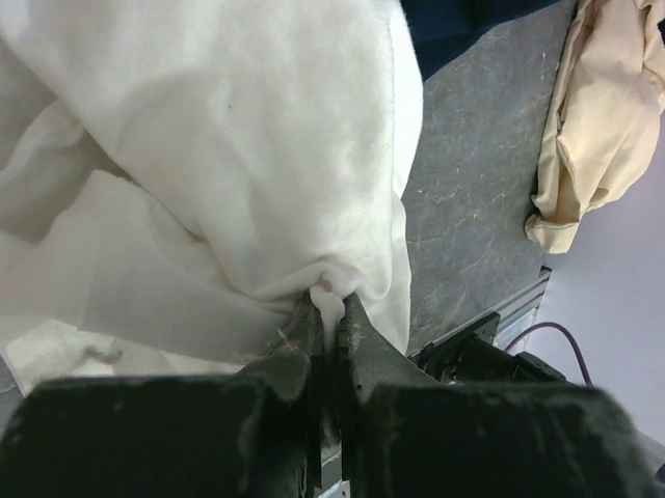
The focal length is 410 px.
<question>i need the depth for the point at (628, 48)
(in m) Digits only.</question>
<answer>0.495</answer>
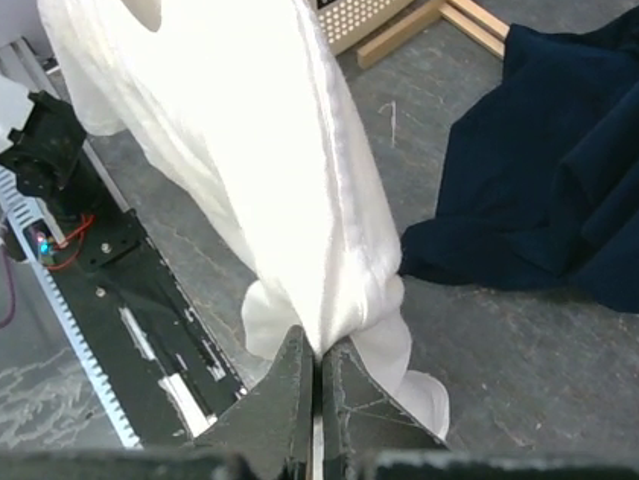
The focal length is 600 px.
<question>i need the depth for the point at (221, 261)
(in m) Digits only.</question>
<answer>0.655</answer>
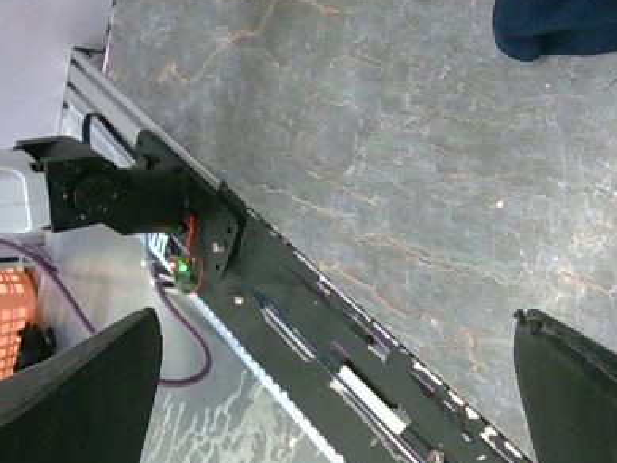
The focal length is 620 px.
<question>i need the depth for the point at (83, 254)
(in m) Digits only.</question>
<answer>0.816</answer>
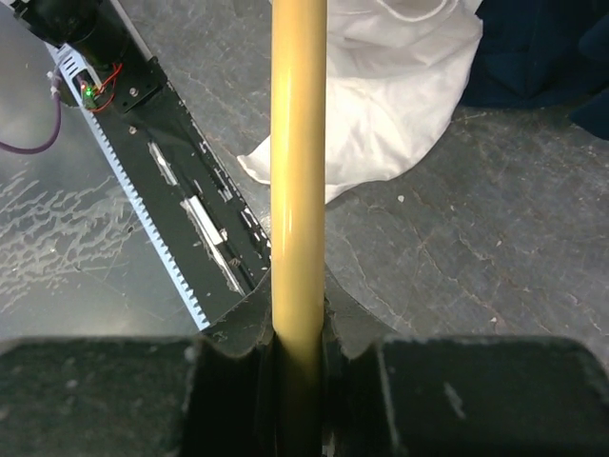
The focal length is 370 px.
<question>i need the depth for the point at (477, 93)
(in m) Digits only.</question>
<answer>0.387</answer>
